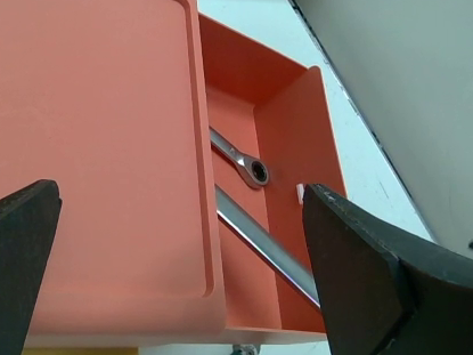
Operator: The silver wrench @ (x=253, y=171) — depth? (in cm) Round it.
Robot: Its depth is about 33 cm.
Operator: Side offset from my fingertips to the silver wrench @ (x=253, y=171)? (in cm) Round it.
Robot: 5 cm to the right, more or less.
